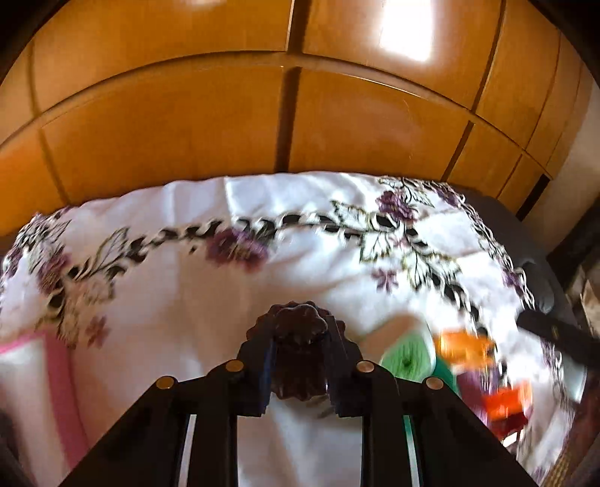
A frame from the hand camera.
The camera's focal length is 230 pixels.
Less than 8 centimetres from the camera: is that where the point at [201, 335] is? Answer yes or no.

no

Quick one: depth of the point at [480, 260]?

25.2 centimetres

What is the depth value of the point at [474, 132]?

33.9 centimetres

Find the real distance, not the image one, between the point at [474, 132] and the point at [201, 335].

60.3 centimetres

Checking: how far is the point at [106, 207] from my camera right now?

21.6 centimetres

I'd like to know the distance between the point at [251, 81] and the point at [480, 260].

39.0 centimetres

